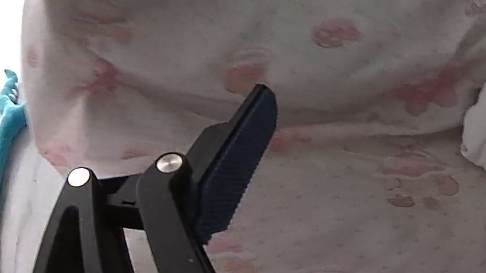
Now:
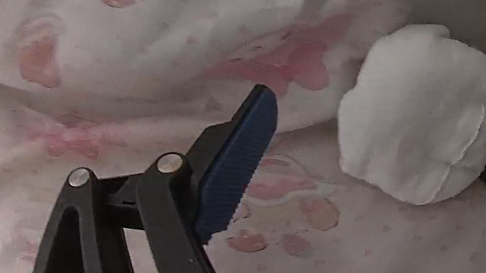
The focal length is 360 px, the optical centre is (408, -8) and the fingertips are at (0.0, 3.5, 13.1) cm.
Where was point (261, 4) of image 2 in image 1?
[429, 52]
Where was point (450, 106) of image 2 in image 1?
out of view
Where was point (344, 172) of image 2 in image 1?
[465, 159]
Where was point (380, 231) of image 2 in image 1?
[484, 196]
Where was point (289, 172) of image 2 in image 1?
[425, 160]
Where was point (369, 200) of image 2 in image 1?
[477, 177]
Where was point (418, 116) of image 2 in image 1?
out of view
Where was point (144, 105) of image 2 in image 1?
[317, 115]
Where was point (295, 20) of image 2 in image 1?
[449, 62]
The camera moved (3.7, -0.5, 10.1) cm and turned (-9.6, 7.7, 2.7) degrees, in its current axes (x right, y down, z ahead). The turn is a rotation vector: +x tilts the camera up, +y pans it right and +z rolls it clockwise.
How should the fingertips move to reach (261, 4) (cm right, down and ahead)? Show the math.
In image 1: (429, 52)
Lens distortion: small
With the camera's turn undone = (429, 52) rotated by (9.6, -7.7, -2.7) degrees = (382, -9)
Shift in x = 382 - 261 = 121 px
Pixels from centre = 382 - 408 = -26 px
Depth = (focal length * move right - pixels from centre * move ahead) / shift = (360 * 3.7 - (-26) * 10.1) / 121 = (1332 - (-262.6)) / 121 = 1594.6 / 121 = 13.2 cm
Right of the camera: about -5.7 cm
Down from the camera: about 0.4 cm
Offset = (right, down, depth) - fingertips = (-5.7, 0.4, 13.2) - (0.0, 3.5, 13.1) = (-5.7, -3.1, 0.1) cm
Between the fingers? no
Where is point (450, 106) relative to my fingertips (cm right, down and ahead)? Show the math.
In image 1: out of view, so can't triangulate
Depth by eye: about 13.3 cm
Right of the camera: about 1.6 cm
Down from the camera: about 4.4 cm
Offset = (right, down, depth) - fingertips = (1.6, 4.4, 13.3) - (0.0, 3.5, 13.1) = (1.6, 0.9, 0.2) cm
Between the fingers? yes
